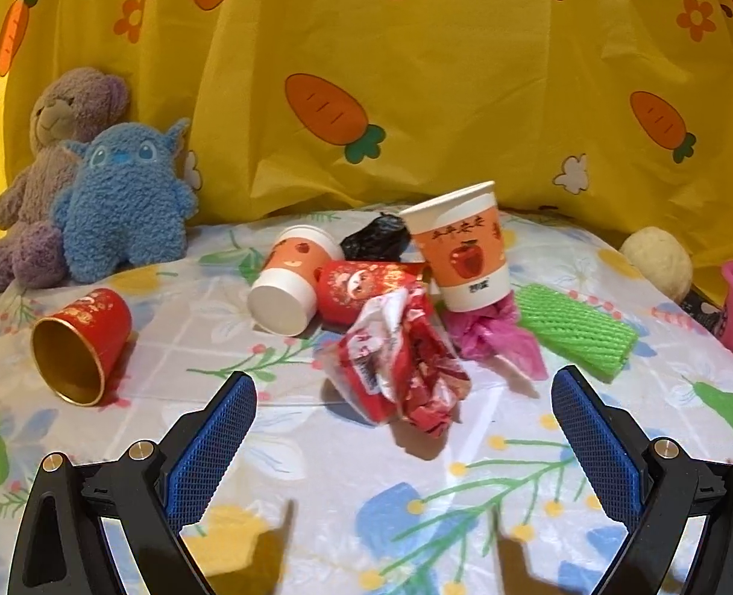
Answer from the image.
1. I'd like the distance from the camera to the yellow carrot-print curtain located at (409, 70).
Approx. 40.7 centimetres.
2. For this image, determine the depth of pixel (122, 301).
Approx. 25.9 centimetres.
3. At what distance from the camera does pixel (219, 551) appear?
Approx. 14.1 centimetres.
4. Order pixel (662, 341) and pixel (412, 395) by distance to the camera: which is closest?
Pixel (412, 395).
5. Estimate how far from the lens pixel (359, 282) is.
Approx. 27.7 centimetres.
